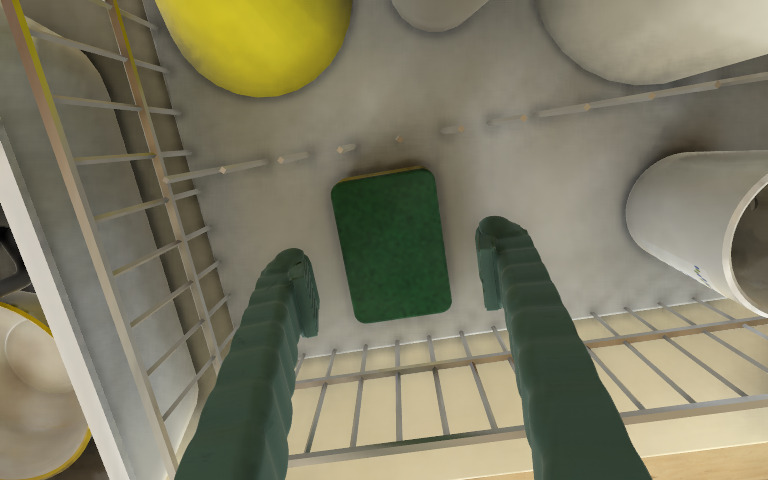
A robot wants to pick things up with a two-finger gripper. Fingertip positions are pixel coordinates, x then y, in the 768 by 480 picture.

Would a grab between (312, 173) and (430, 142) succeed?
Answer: No

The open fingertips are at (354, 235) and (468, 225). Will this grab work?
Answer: No

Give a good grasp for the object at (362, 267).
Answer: [[331, 250], [455, 230]]

